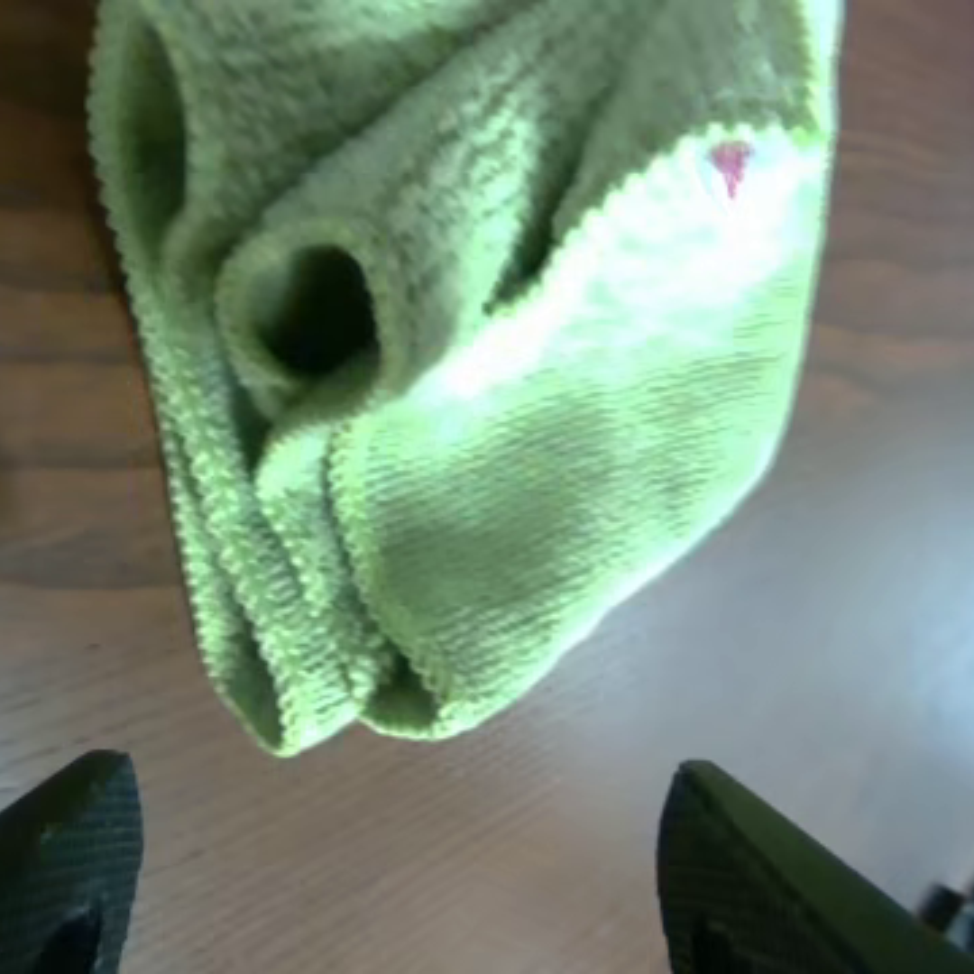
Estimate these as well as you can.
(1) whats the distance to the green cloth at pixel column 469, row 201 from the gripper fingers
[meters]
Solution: around 0.067 m
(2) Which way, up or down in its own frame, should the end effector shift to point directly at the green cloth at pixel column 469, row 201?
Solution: up
